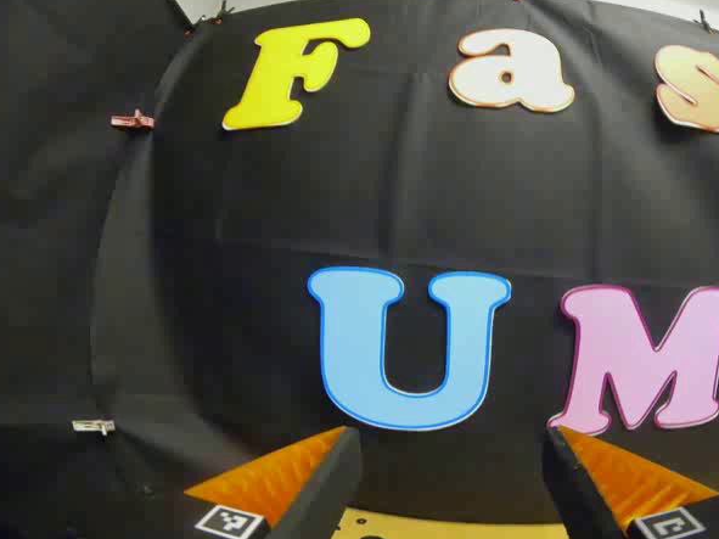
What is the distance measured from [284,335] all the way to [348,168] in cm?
37.6

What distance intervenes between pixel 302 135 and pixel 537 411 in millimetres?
730

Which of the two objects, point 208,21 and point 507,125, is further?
point 208,21

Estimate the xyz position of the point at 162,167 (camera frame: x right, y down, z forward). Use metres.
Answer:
(-0.498, -0.267, 0.842)

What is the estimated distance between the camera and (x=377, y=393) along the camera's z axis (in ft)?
2.172

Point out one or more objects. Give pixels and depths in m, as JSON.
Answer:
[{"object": "black cloth booth wall", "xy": [456, 212], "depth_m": 0.631}]

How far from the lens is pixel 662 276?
497 millimetres

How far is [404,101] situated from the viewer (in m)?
0.682

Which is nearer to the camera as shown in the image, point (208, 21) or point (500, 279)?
point (500, 279)

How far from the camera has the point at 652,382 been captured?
0.487 m

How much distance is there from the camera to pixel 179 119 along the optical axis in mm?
844

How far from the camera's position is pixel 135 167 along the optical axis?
34.05 inches

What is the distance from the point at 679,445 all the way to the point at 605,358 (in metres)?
0.284

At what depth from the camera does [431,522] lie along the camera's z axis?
70.6 cm

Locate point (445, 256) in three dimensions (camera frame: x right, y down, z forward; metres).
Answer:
(0.143, -0.025, 0.634)

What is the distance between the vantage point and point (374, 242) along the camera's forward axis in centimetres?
68.6

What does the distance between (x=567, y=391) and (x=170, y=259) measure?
85.1 centimetres
